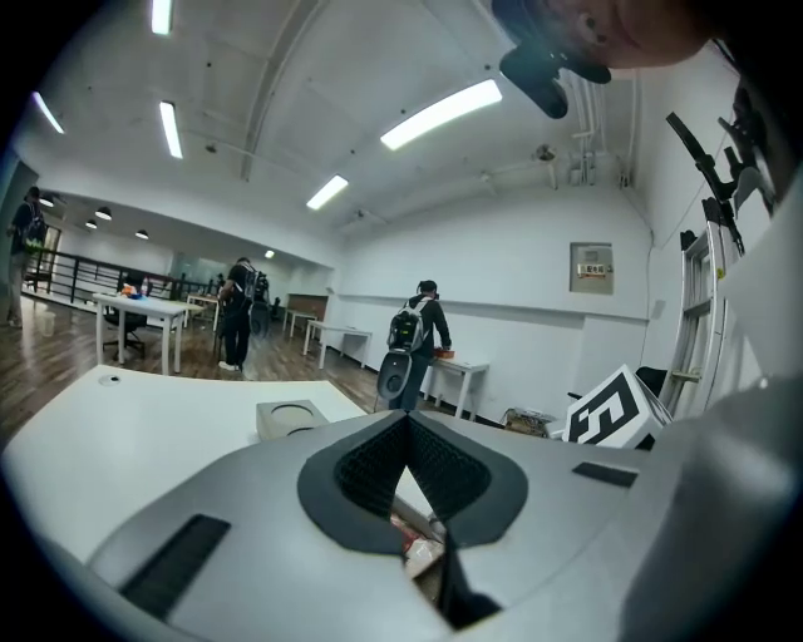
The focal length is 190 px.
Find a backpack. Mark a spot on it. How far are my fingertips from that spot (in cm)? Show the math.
Where the fingertips would meet: pixel (418, 406), depth ≈ 11.0 cm
Backpack: pixel (405, 337), depth ≈ 166.8 cm
Forward = object depth - fingertip depth = 166.8 - 11.0 = 155.8 cm
Right of the fingertips ≈ 0.0 cm
Down from the fingertips ≈ 11.5 cm
Total distance = √(forward² + right² + down²) = √(155.8² + 0.0² + 11.5²) = 156.2 cm
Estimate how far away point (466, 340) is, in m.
2.345
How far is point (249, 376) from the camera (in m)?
1.869
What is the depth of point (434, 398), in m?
2.530
